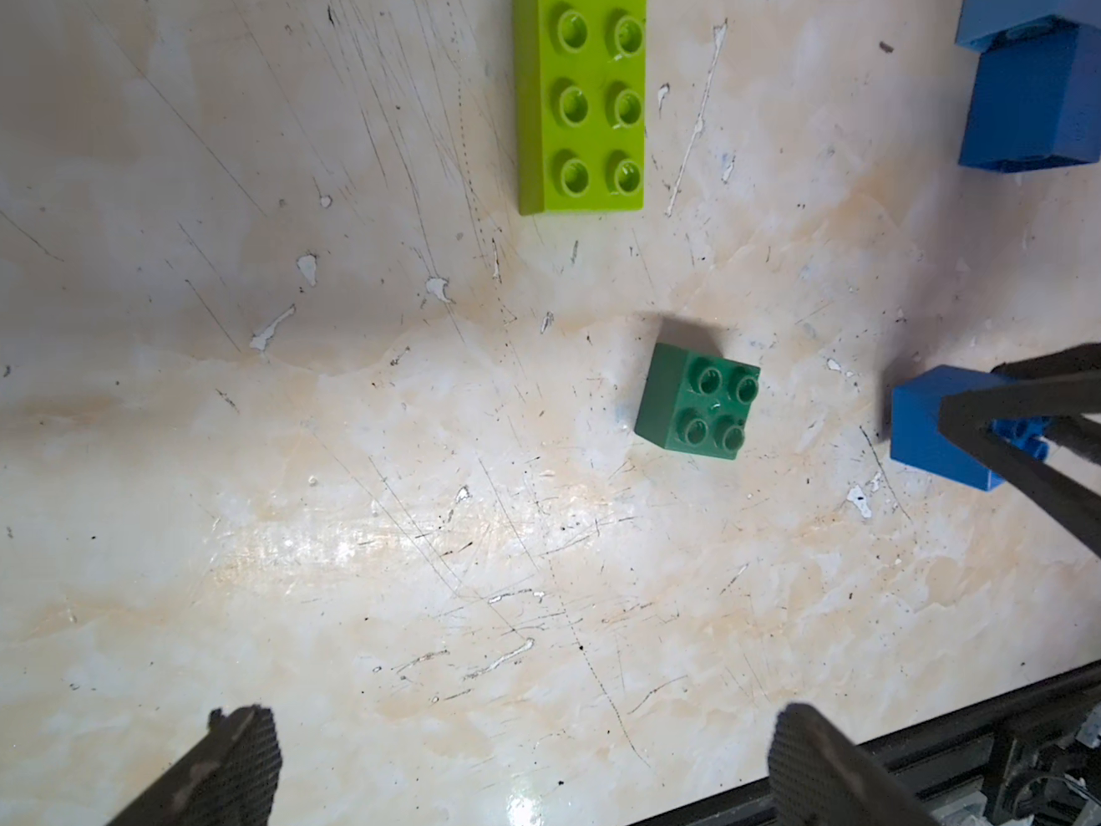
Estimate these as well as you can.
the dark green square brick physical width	0.036 metres
